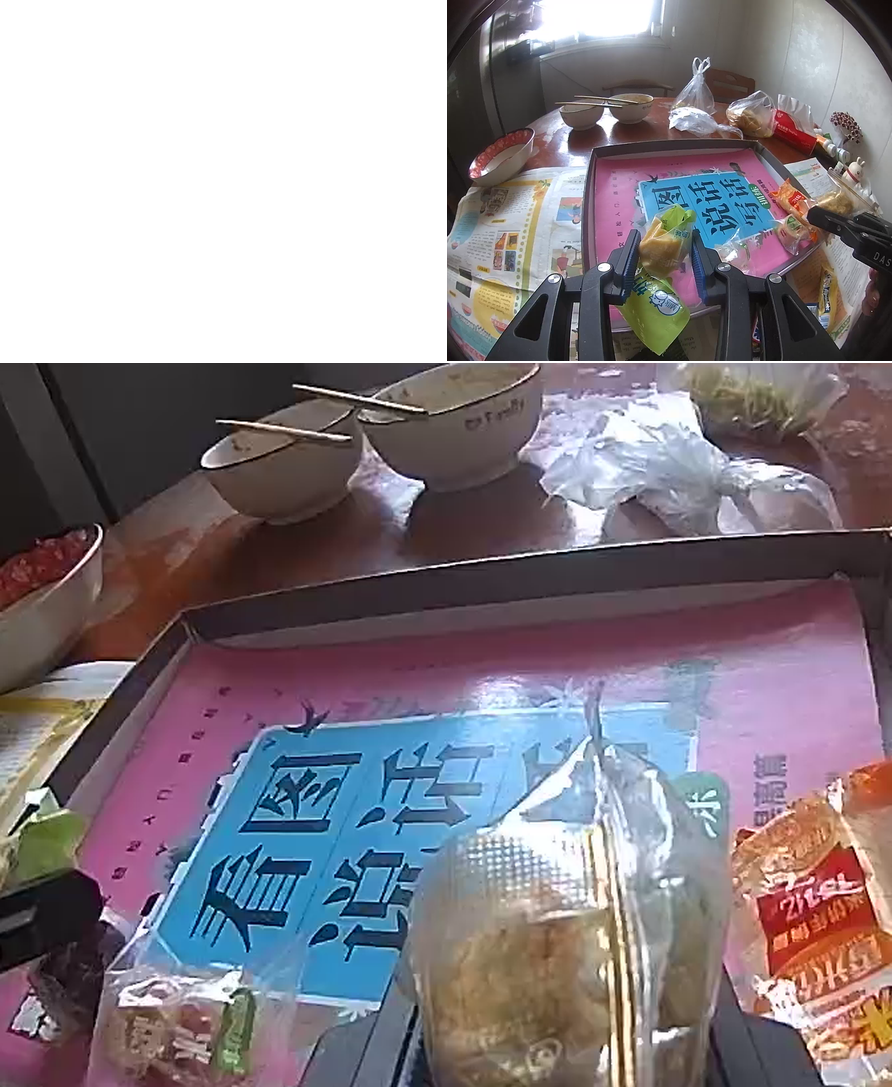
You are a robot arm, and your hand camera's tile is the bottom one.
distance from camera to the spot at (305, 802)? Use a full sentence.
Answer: The distance from the camera to the spot at (305, 802) is 27.6 centimeters.
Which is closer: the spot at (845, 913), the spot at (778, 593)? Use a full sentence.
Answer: Checking the spot at (845, 913) against the spot at (778, 593), the one with less depth is the spot at (845, 913).
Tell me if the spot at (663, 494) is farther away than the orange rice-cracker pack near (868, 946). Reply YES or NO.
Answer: YES
